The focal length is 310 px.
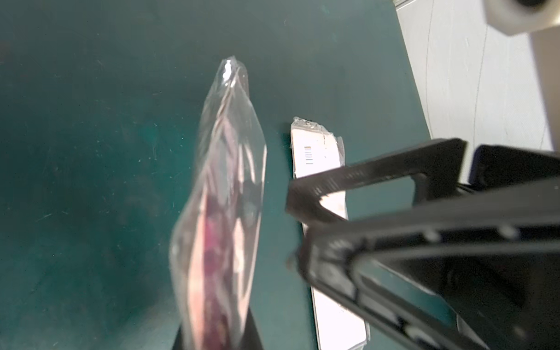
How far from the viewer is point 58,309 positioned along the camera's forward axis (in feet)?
0.508

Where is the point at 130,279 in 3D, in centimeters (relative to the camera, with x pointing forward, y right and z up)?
(18.7, -9.6, -6.3)

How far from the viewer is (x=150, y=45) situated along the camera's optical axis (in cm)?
22.5

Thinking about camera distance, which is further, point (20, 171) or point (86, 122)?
point (86, 122)

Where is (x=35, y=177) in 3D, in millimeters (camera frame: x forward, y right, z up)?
(153, -139, -2)

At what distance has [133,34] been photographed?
21.5 cm

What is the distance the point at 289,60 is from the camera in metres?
0.368

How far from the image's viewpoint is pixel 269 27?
0.350 m

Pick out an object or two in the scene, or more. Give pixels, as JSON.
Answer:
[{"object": "pouch", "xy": [222, 222]}]

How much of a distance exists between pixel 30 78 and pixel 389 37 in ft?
2.044

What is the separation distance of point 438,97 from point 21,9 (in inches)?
27.99

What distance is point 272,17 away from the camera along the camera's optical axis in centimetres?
35.9

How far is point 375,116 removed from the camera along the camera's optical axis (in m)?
0.507

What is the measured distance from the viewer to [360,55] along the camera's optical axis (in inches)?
20.37

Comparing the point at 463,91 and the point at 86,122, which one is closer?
the point at 86,122

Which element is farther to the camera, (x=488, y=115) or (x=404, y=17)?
(x=404, y=17)

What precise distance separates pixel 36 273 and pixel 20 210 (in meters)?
0.033

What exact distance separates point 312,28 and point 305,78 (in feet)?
0.283
